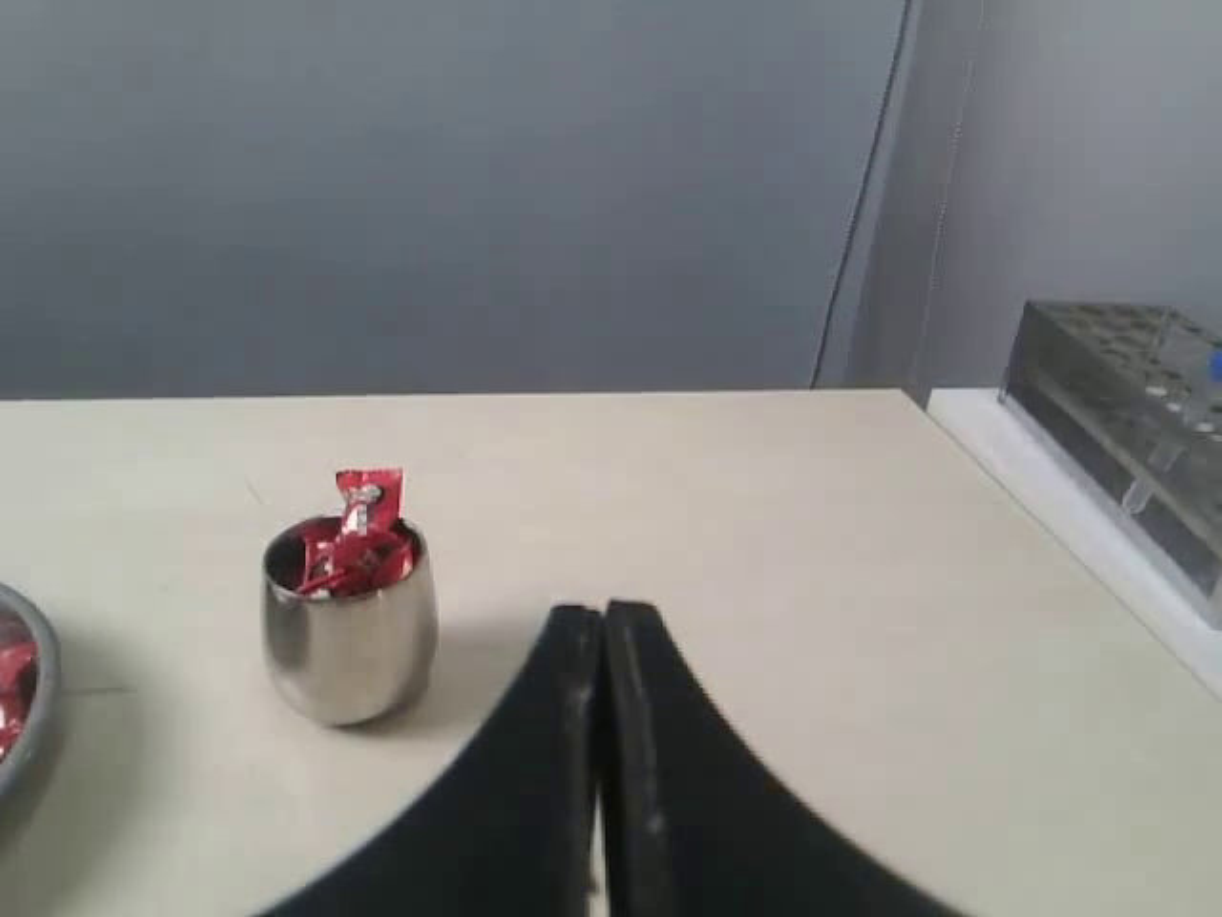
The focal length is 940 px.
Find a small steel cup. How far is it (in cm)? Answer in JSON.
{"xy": [350, 660], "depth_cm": 38.4}
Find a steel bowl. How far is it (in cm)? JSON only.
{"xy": [35, 734], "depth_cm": 35.3}
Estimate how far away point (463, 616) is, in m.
0.483
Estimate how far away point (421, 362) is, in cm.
103.6
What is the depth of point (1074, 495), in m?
0.612
